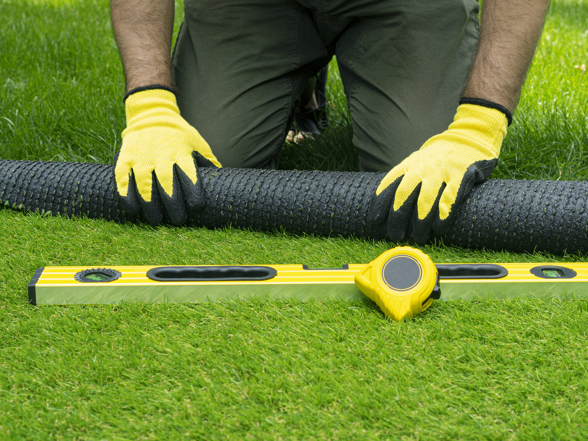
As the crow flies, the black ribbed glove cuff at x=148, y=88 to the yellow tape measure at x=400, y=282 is 49 cm.
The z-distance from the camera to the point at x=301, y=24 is 107 cm.
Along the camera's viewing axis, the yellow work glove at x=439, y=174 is 78 cm out.
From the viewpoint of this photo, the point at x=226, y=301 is 69 cm away.
